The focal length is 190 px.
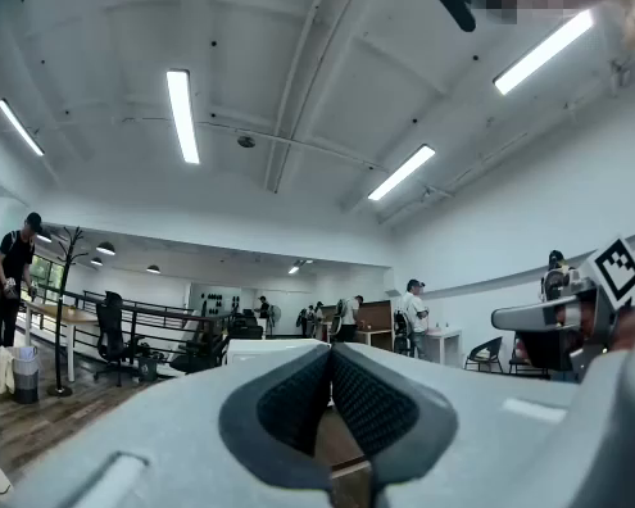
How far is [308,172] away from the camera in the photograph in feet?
10.592

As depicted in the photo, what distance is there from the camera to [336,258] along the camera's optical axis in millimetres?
3686

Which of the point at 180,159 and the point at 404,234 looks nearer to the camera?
the point at 180,159

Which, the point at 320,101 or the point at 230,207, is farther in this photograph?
the point at 230,207

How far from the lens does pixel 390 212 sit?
3954 millimetres

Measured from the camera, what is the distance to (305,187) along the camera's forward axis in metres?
3.657

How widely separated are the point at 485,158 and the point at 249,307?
5961mm

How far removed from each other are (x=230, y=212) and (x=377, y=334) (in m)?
4.066

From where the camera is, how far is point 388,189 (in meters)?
2.571

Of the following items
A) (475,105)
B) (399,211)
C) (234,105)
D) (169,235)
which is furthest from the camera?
(399,211)

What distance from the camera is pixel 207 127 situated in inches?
93.22

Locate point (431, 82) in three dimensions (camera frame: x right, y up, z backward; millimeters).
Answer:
(1194, 1849, -1440)

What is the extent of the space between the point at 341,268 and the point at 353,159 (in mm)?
3675

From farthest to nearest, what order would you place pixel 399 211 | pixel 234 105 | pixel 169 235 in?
pixel 399 211
pixel 169 235
pixel 234 105

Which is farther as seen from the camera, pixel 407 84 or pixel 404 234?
pixel 404 234

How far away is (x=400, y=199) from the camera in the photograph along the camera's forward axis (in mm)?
3598

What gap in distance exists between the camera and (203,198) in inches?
123.53

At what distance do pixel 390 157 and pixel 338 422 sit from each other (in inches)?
121.91

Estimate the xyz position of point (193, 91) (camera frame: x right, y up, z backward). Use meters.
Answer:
(-1.632, 2.057, -1.798)

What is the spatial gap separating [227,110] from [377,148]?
2.200 meters

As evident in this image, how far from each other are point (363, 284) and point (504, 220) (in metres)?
3.755

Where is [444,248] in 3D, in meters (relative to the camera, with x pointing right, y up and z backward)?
(2.260, 0.097, -3.031)

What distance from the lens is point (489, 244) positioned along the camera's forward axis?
2.266m
